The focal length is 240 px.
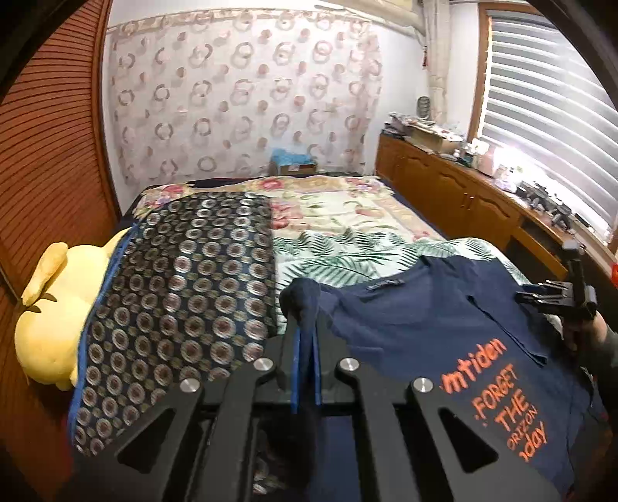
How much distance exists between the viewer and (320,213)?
1.055 meters

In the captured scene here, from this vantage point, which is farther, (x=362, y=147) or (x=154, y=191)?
(x=362, y=147)

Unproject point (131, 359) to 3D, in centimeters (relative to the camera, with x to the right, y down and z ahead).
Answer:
(-13.6, 8.0, 13.4)

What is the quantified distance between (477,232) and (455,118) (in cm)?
111.5

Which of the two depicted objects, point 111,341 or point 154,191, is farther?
point 154,191

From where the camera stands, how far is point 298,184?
1271mm

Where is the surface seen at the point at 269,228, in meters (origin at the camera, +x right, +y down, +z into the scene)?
(-0.043, -0.033, 0.271)

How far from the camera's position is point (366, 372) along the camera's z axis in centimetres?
6.8

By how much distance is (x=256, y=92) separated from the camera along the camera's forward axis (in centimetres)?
148.3

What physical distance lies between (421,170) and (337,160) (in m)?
0.754

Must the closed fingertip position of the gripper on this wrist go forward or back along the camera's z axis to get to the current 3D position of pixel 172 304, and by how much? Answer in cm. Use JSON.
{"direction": "forward", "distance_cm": 3.5}

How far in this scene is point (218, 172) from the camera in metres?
1.770

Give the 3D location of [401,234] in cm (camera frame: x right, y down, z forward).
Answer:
(40.4, -9.5, 96.2)

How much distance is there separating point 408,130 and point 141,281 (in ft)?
6.855

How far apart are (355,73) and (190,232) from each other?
2.090m

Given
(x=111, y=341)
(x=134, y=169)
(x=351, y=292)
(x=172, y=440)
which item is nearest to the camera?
(x=172, y=440)

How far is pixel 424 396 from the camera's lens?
0.176 feet

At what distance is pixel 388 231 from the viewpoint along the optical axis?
3.163 ft

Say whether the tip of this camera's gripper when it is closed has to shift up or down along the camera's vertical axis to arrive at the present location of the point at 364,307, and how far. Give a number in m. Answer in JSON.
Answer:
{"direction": "down", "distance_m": 0.026}

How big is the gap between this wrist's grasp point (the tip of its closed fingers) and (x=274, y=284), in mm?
86

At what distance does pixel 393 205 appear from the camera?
119.8cm

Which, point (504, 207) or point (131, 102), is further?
point (131, 102)

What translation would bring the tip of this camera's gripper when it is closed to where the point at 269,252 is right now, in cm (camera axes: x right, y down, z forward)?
(-3.7, -3.9, 10.4)

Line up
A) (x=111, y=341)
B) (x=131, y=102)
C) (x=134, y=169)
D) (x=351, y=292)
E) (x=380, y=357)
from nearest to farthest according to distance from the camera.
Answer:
1. (x=111, y=341)
2. (x=380, y=357)
3. (x=351, y=292)
4. (x=131, y=102)
5. (x=134, y=169)

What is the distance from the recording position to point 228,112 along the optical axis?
1.513m

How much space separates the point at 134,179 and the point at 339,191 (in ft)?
5.450

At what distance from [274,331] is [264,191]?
3.591 ft
